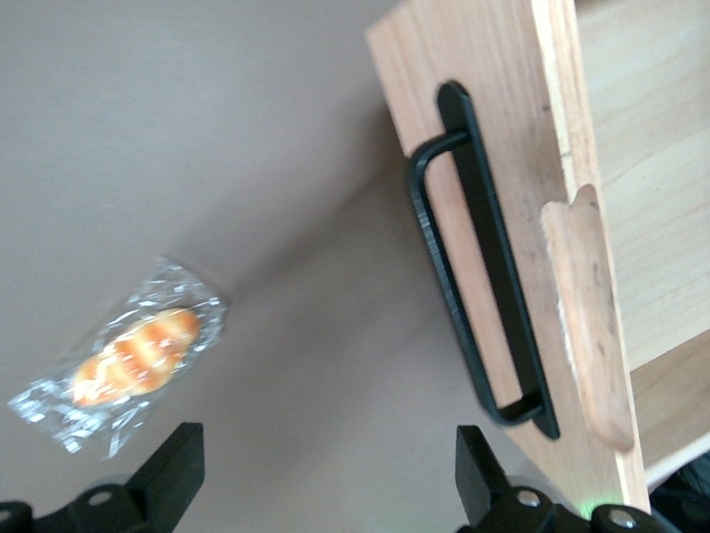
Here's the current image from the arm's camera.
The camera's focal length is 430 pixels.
(1) In the wrist view, how should the gripper be shifted to sit in line with the thin black U-shaped handle @ x=462, y=138? Answer in cm.
Solution: right 6.2 centimeters, up 10.8 centimeters
(2) How far does the arm still need to advance before the fingertips are even with the thin black U-shaped handle @ x=462, y=138? Answer in cm.
Solution: ~5.8 centimeters
